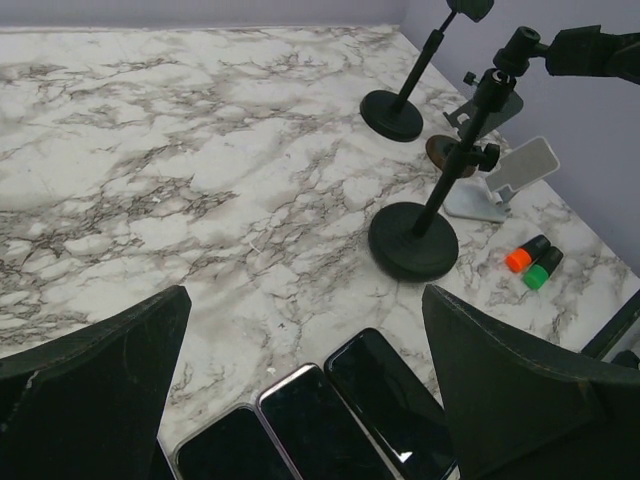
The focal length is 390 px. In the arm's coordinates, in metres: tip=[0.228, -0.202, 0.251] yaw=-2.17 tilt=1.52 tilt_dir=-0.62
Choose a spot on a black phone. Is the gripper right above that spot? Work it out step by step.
Black phone: at (234, 449)
Going straight down, the gripper lands at: (227, 424)
Gap right in the picture ≈ 0.009 m
Gap up in the picture ≈ -0.018 m
Picture right, in the arm's axes = (cos(yaw), sin(yaw)) = (cos(-2.17), sin(-2.17)) = (-0.564, -0.826)
Picture up, in the arm's axes = (-sin(yaw), cos(yaw)) = (0.826, -0.564)
Move = gap right × picture right + gap up × picture up = 0.009 × (-0.564, -0.826) + (-0.018) × (0.826, -0.564) = (-0.020, 0.003) m
New position = tip + move = (0.228, -0.202) + (-0.020, 0.003) = (0.208, -0.199) m
Length of the move = √((-0.020)² + 0.003²) = 0.02022 m
Lined up (within 0.02 m)? 0.02022 ≥ 0.02, so no
